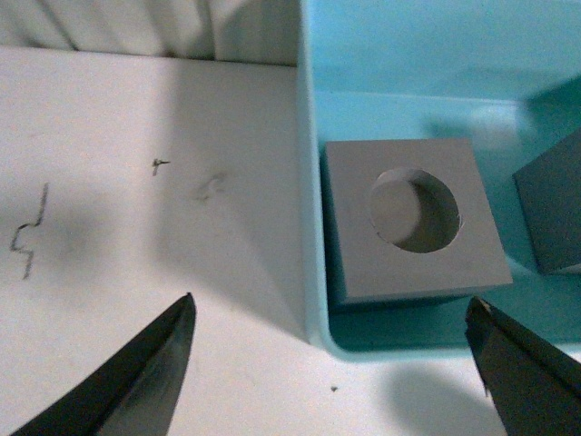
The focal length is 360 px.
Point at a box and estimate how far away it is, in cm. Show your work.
Pixel: (549, 182)
Edges: (547, 151), (547, 272)
Span in the image = 272 - 151 = 121 px
Real span ≈ 9.2 cm
Distance = focal length · real span / span in the image = 360 · 9.2 / 121 = 27.4 cm
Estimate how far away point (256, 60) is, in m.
0.327
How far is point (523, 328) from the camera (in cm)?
8.6
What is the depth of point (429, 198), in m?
0.211
